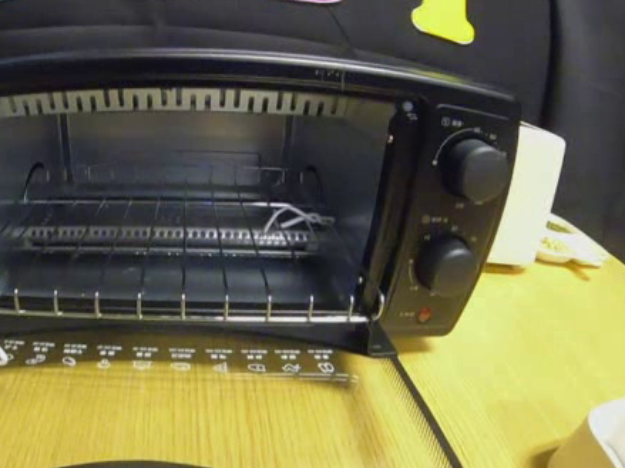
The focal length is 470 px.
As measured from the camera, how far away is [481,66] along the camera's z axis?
0.930 m

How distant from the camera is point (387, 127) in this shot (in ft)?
0.795

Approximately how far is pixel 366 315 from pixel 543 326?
0.196 m

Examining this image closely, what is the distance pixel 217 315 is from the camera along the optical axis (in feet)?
0.897

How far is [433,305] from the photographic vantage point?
0.970ft

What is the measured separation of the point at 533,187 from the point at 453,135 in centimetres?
24.4

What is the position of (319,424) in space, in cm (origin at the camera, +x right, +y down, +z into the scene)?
(0.9, 11.3, 23.0)

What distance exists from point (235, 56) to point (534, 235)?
1.268 ft

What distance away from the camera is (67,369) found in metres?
0.231

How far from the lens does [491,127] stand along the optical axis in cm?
24.7

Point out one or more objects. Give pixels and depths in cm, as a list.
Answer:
- black toaster oven (211, 197): 40.1 cm

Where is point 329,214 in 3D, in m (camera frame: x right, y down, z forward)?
(0.014, -0.017, 0.356)

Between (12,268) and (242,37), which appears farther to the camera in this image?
(242,37)

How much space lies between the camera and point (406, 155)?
24.8 centimetres

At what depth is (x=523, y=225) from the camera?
45.3 cm

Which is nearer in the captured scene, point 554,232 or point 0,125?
point 0,125

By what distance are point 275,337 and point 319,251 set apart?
9.2cm

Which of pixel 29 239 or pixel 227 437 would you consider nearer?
pixel 227 437
